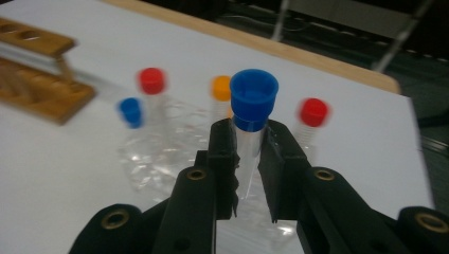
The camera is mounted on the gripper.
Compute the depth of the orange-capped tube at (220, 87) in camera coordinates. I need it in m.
Its depth is about 0.176 metres.

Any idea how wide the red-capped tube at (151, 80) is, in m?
Around 0.019 metres across.

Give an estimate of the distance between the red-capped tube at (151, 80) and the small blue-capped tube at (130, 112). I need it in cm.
approx 2.7 centimetres

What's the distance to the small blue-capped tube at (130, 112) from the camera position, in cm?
It's about 15.6 centimetres away.

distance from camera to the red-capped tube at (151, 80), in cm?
It's about 16.4 centimetres away.

